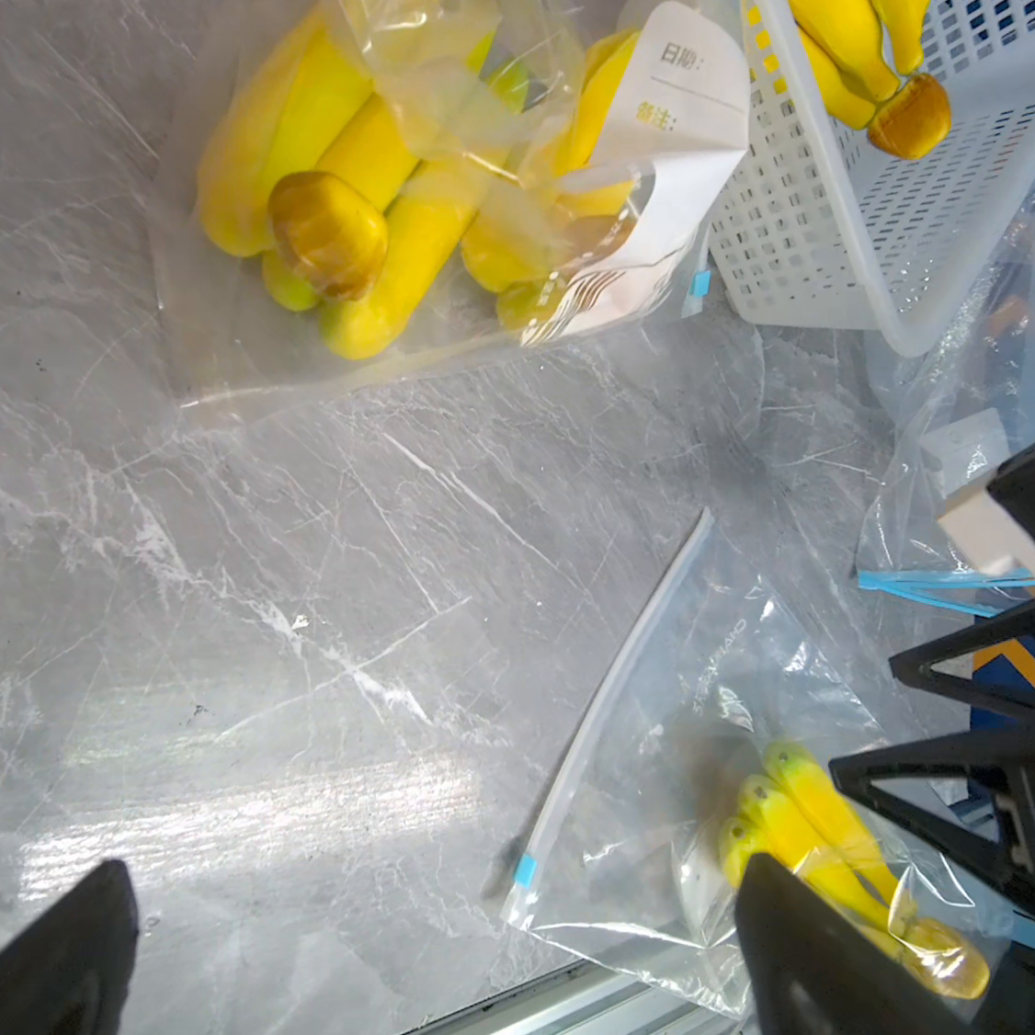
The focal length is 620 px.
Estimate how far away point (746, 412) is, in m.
0.43
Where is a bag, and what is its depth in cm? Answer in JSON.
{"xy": [518, 135], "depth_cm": 18.1}
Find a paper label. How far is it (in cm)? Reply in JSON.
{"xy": [677, 117], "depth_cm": 19.4}
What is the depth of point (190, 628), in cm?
25.5
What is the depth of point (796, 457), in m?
0.47
